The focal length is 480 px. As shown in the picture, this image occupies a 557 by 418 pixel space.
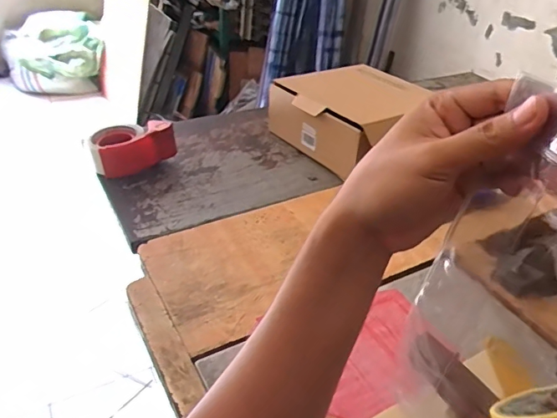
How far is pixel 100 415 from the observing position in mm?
1499

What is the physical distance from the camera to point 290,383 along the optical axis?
1.140 ft

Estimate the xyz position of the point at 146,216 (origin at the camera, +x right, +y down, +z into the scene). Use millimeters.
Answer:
(-206, 12, 756)

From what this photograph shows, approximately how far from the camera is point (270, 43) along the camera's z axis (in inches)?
87.99

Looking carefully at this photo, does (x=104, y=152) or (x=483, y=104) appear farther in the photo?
(x=104, y=152)

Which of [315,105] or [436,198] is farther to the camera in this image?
[315,105]

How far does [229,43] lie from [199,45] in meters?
0.23

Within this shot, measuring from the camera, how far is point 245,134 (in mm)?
1029

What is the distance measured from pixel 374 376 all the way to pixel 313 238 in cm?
28.9

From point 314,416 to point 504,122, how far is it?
0.25 m

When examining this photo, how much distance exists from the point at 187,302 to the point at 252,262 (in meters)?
0.11

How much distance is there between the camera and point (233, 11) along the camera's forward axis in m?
2.46

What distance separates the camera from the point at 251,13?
2376mm

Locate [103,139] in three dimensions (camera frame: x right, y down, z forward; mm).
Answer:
(-308, -123, 848)

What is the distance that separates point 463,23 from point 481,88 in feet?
6.61

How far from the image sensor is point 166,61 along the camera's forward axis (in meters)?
2.62

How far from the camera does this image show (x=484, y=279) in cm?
68.0

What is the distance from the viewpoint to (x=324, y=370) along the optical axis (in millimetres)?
349

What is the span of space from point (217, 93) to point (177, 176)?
6.279 feet

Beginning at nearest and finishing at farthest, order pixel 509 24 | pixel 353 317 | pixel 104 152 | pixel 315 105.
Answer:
pixel 353 317 < pixel 104 152 < pixel 315 105 < pixel 509 24

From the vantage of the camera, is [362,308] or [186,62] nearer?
[362,308]

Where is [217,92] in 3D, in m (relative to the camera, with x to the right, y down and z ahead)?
(-0.335, -0.644, 2.666)

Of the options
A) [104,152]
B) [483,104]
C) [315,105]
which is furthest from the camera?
[315,105]
